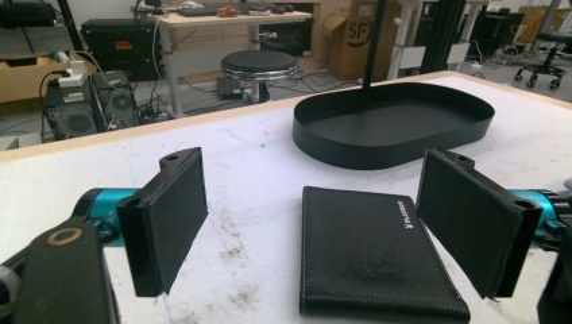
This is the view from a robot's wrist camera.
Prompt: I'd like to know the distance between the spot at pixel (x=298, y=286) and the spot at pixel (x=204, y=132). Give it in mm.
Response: Roughly 247 millimetres in a straight line.

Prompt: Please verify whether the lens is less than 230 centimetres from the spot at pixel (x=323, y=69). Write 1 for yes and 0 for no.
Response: 0

